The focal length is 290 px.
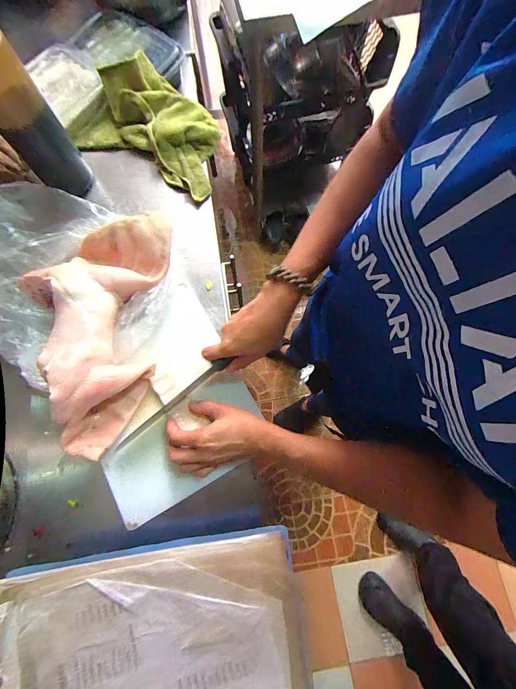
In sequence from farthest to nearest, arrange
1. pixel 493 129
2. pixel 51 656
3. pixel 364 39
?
1. pixel 364 39
2. pixel 51 656
3. pixel 493 129

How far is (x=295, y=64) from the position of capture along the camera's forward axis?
1.026 meters

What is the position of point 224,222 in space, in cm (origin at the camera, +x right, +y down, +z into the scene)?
(-15.9, -56.4, 136.6)

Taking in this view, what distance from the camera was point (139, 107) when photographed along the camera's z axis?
499mm

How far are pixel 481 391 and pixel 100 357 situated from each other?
385mm

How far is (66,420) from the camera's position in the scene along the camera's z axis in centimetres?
34.8

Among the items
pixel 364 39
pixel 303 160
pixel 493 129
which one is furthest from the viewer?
pixel 303 160

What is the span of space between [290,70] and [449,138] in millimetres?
1182

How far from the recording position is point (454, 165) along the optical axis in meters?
0.157

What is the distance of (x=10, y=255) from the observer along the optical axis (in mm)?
409

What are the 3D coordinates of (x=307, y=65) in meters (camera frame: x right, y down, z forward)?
(0.169, -0.963, 1.027)

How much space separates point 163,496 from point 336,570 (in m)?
0.996

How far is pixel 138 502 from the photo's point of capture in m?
0.370

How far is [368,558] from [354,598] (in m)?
0.148

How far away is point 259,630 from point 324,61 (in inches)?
58.21

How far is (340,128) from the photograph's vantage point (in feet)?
4.060

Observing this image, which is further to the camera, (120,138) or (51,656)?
(120,138)

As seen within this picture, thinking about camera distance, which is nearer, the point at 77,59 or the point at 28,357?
the point at 28,357

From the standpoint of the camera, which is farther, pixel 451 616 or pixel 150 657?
pixel 451 616

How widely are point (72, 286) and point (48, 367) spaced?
0.105 metres

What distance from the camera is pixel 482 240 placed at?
0.504 feet

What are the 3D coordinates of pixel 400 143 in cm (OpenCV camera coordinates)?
(13.3, -18.8, 27.8)

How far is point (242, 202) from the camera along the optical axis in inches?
55.36
